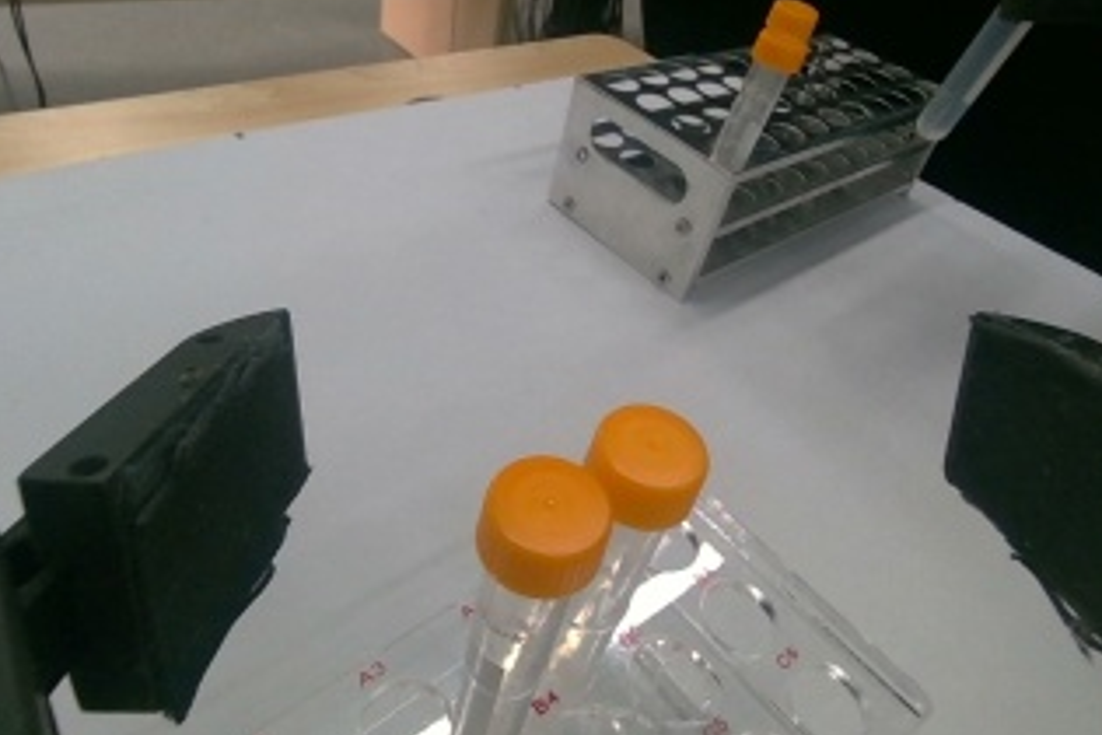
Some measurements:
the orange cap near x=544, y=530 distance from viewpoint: 11.6 cm
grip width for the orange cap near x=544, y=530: 1.9 cm
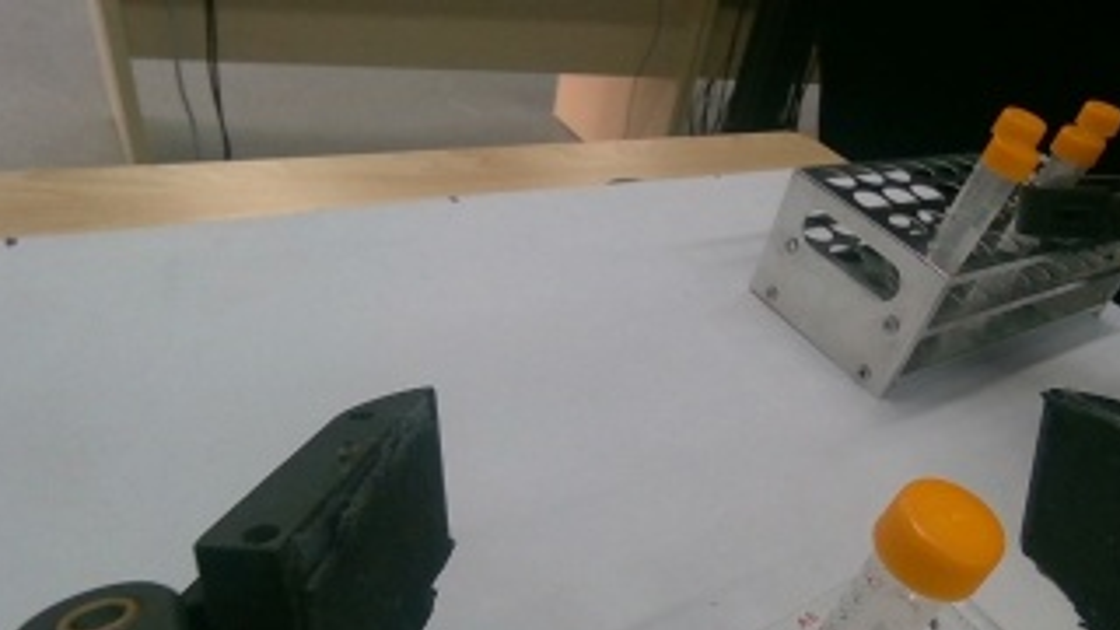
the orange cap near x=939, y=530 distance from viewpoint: 13.3 cm
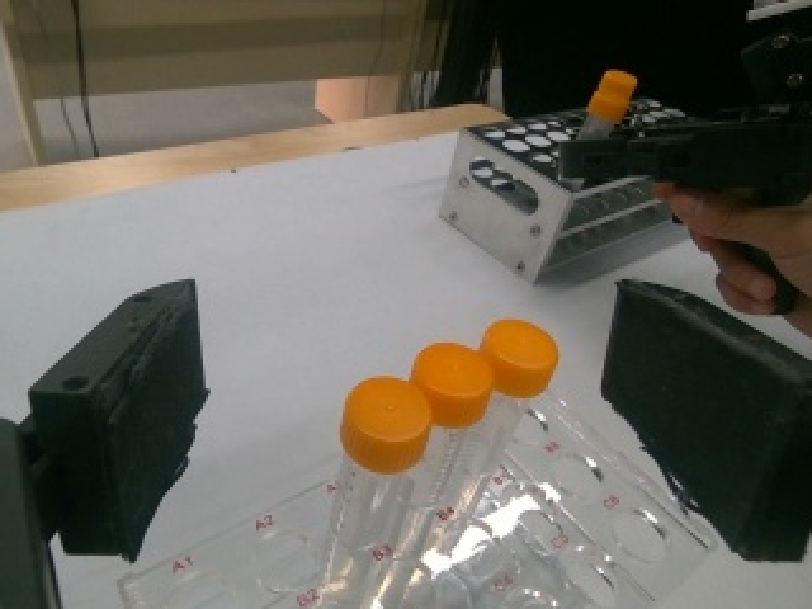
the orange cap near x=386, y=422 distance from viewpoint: 12.4 cm
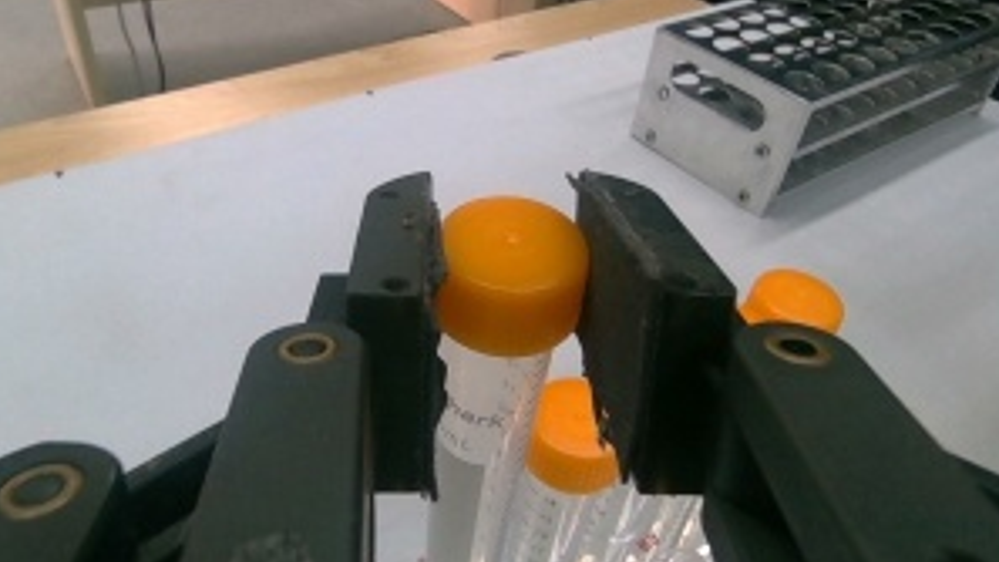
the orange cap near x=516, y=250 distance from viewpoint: 9.9 cm
